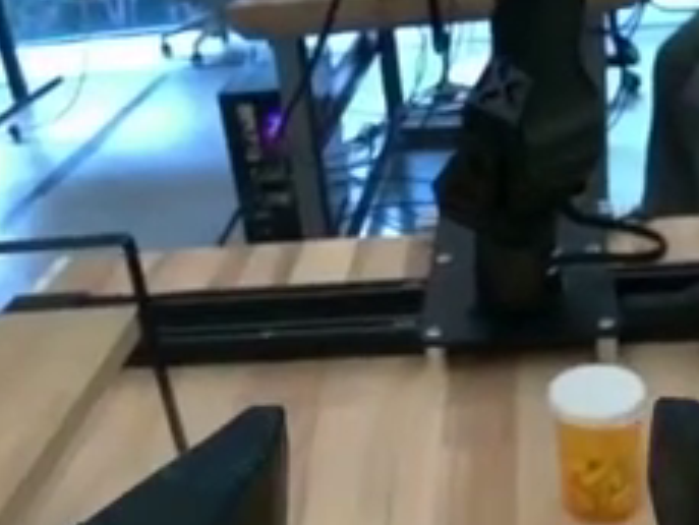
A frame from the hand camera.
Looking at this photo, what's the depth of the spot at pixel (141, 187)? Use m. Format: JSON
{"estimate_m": 3.31}
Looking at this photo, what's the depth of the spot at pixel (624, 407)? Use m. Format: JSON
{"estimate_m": 0.46}
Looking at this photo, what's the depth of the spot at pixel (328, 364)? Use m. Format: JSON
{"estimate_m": 0.65}
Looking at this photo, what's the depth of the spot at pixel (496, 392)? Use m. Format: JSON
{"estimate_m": 0.60}
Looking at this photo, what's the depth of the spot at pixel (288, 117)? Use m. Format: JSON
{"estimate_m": 1.93}
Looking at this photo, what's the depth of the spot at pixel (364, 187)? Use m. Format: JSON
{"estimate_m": 2.60}
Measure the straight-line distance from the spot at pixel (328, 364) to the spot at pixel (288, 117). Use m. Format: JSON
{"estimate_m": 1.33}
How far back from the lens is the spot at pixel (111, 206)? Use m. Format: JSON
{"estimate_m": 3.20}
